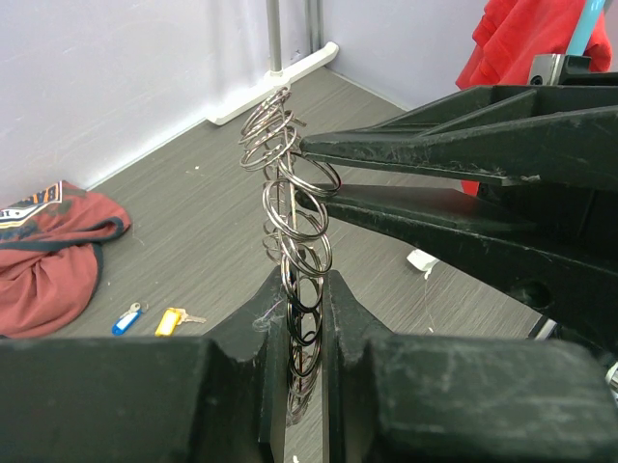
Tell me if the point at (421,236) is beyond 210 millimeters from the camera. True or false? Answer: false
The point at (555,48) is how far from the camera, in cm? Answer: 27.5 centimeters
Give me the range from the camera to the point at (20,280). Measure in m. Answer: 0.525 meters
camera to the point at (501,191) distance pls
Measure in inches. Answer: 5.2 inches
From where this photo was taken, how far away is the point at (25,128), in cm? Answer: 59.3 centimeters
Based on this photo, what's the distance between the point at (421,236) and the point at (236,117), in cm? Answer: 74.2 centimeters
